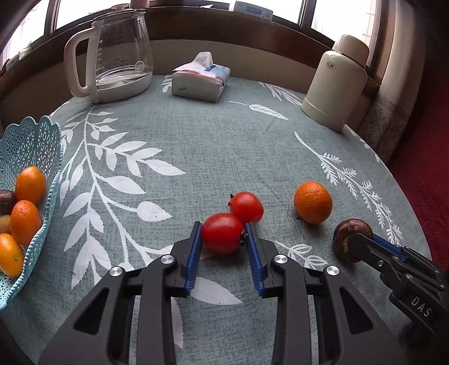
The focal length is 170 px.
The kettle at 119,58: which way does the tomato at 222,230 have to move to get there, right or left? left
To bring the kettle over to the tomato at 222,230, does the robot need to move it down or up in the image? down
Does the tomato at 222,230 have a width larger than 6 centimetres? no
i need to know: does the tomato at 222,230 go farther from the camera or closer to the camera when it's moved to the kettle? farther
